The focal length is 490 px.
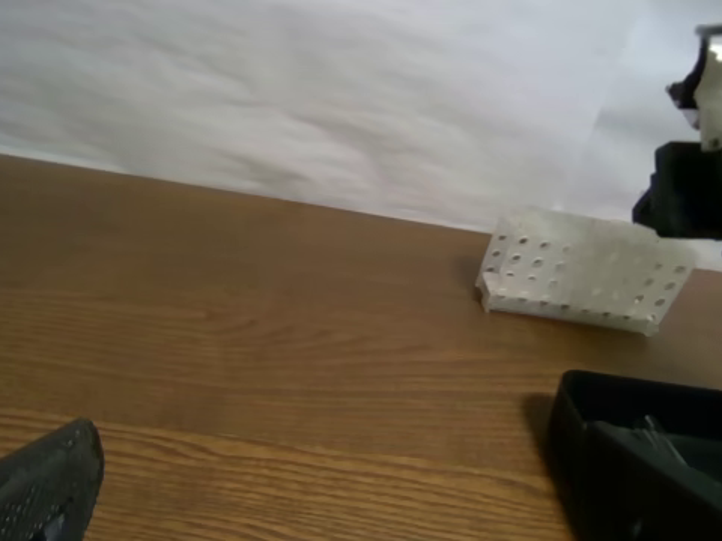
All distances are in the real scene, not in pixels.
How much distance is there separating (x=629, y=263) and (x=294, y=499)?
1.249 feet

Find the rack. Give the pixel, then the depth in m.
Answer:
[585,271], 0.479 m

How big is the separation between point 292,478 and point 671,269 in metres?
0.407

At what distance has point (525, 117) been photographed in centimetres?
58.7

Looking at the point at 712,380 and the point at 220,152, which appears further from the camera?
the point at 220,152

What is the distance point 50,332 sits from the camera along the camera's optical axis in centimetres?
34.7

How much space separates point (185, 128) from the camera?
0.579m

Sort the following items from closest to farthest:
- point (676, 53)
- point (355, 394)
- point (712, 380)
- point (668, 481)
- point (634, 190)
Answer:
point (668, 481) < point (355, 394) < point (712, 380) < point (676, 53) < point (634, 190)

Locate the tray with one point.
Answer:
(685, 453)

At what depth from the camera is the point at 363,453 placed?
31.3 centimetres

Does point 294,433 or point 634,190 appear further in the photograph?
point 634,190

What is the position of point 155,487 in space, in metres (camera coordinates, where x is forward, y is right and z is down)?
(0.264, -0.115, 0.121)

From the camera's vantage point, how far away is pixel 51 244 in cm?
44.3

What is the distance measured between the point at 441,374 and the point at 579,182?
0.369m

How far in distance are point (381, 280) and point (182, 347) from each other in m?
0.216

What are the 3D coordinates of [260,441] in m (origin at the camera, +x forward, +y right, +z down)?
(0.304, -0.063, 0.108)

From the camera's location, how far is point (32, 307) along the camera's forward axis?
36.6cm

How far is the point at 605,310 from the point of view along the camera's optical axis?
19.64 inches

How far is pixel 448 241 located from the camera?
2.019 feet
